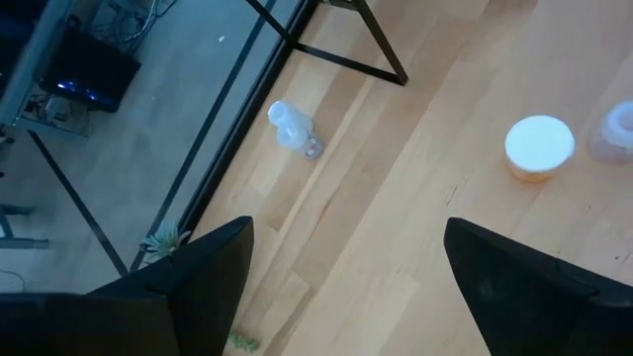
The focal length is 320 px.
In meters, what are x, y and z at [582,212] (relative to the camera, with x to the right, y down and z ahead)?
(0.231, 0.027, 0.279)

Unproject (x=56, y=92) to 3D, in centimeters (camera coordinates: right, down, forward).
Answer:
(-189.4, -64.2, 228.4)

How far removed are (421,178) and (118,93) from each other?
2889 millimetres

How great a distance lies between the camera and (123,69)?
252.7 cm

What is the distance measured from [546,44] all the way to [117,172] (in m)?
2.670

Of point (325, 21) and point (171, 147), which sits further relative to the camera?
point (171, 147)

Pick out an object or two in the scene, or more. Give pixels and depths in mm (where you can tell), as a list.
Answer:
- clear bottle [618, 133]
- white cap [539, 148]: 249 mm

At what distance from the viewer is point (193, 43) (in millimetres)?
2224

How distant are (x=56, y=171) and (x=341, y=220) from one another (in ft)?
11.443

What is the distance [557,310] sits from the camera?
6.0 cm

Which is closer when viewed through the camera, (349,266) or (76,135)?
(349,266)

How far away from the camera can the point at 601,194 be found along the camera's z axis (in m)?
0.274

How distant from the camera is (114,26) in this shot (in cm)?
266.3

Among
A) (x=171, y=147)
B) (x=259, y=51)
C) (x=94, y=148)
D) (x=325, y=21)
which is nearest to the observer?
(x=325, y=21)

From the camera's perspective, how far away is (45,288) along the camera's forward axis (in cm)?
252.4

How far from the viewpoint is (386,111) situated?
0.397 meters

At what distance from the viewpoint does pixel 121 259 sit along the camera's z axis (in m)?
2.086

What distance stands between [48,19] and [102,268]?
176.6 centimetres
